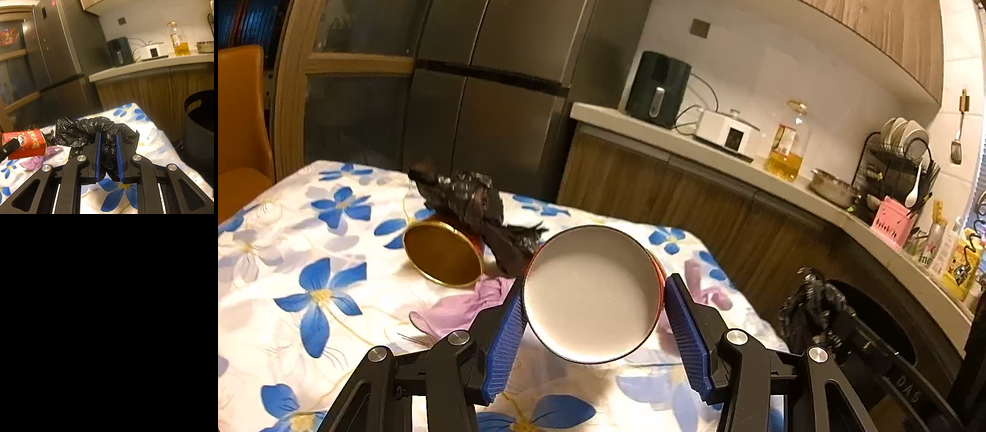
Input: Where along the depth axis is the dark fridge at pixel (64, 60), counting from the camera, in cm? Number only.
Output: 84.4
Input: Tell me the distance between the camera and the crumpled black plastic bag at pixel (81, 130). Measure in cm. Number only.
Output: 12.1
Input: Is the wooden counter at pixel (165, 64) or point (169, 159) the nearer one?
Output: point (169, 159)
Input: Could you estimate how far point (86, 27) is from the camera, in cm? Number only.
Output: 95.2
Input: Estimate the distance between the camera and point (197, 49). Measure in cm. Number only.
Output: 77.1
